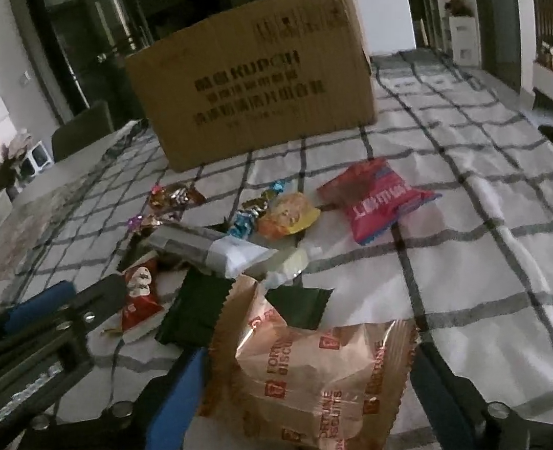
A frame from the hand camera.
Prompt: Tell me the distance from the viewpoint to the copper-coloured biscuit bag at (321, 377). Measure in cm. A rough figure will do.
Response: 9 cm

Prompt: What's the depth of the pink packet at (377, 202) in this frame (cm)? A rough figure will do.
Response: 17 cm

Prompt: For the box at (255, 85) and the surface at (439, 343), which is farther from the camera?
Response: the box at (255, 85)

Prompt: What distance is there between the copper-coloured biscuit bag at (321, 377) and the box at (255, 85) (cm)? A rough figure will do.
Response: 27 cm

Prompt: What is the depth value of the surface at (433, 121) (cm)? A rough figure will do.
Response: 28 cm

